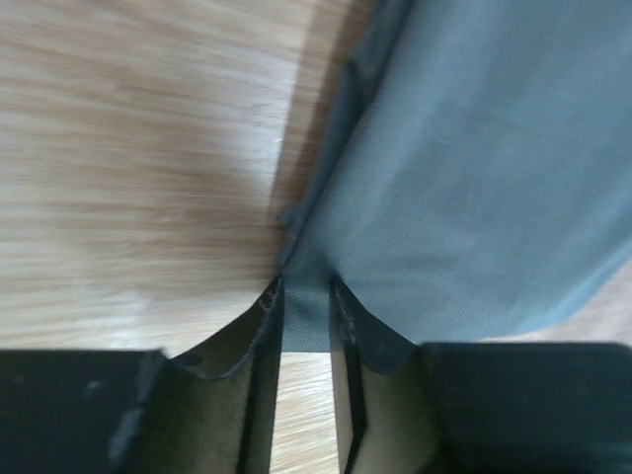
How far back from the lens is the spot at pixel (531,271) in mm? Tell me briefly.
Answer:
About 207 mm from the camera.
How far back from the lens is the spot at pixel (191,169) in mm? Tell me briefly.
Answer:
The camera is 115 mm from the spot at pixel (191,169).
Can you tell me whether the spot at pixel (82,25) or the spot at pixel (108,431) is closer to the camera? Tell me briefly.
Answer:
The spot at pixel (108,431) is closer to the camera.
